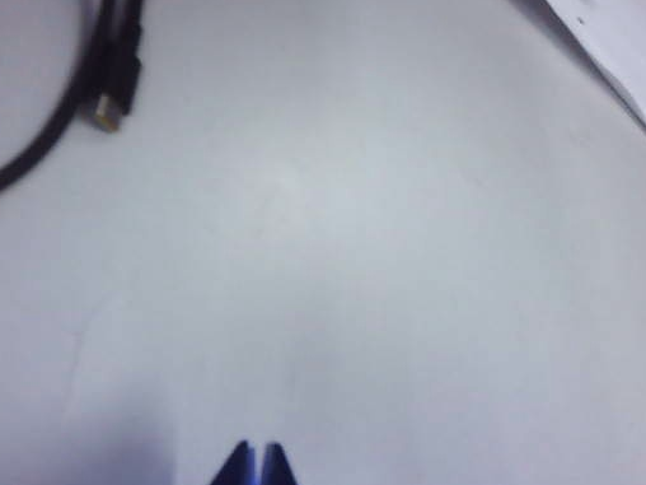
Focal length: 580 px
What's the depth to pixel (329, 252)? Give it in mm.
164

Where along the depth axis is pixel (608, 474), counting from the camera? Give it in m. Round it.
0.18

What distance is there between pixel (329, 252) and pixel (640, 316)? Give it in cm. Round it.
12

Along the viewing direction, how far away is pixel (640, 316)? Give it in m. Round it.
0.21

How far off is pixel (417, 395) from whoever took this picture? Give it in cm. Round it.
16

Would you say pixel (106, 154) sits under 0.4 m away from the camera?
Yep

